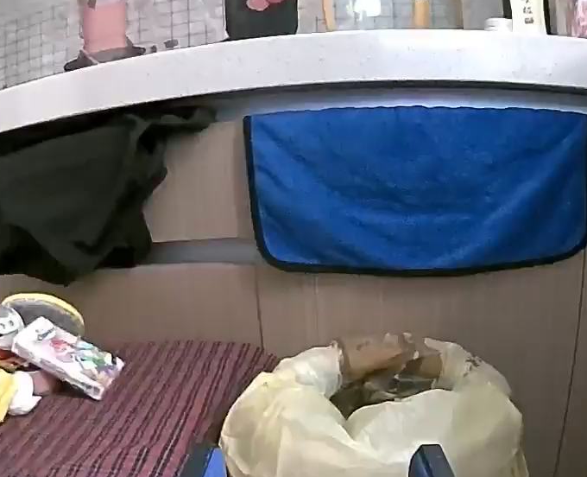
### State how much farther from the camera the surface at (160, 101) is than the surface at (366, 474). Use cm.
21.2 centimeters.

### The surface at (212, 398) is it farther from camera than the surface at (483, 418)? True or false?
True.

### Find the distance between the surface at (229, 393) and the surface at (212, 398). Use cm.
2.6 centimeters.

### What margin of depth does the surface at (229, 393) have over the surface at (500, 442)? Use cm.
12.7 centimeters.

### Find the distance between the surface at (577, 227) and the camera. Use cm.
49.8 centimeters.

